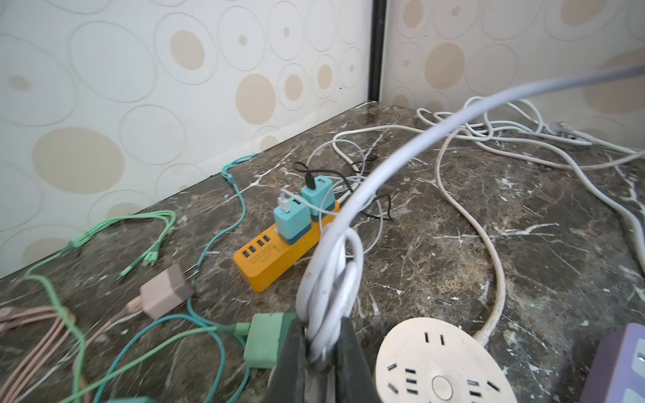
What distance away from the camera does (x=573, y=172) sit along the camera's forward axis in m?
0.39

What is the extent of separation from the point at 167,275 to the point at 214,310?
69mm

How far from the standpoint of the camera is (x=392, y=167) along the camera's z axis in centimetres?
7.9

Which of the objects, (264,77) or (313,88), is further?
(313,88)

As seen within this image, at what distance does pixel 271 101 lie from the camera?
0.56m

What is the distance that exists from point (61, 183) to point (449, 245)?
0.60 metres

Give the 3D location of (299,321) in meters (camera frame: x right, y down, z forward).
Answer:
(-0.008, 0.043, 0.087)

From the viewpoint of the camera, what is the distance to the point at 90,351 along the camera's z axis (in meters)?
0.24

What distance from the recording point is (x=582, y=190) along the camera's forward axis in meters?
0.35

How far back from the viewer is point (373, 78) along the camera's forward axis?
29.84 inches

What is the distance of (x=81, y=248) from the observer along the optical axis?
35.9 centimetres

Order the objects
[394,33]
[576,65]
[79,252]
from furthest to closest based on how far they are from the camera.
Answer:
[394,33] → [576,65] → [79,252]

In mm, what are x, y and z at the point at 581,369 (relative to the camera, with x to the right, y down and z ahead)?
(229, 137, 196)

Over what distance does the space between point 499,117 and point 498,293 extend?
1.635 feet

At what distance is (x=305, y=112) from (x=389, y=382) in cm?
60.5

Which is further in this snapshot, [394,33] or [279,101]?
[394,33]

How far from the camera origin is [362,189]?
3.20 inches

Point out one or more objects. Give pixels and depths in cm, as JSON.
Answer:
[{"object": "orange strip", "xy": [279, 258], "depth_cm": 27.7}, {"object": "pink adapter", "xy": [165, 291], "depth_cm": 25.6}, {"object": "socket", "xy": [439, 363], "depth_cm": 18.4}, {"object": "green plug", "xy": [265, 335], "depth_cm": 21.5}]
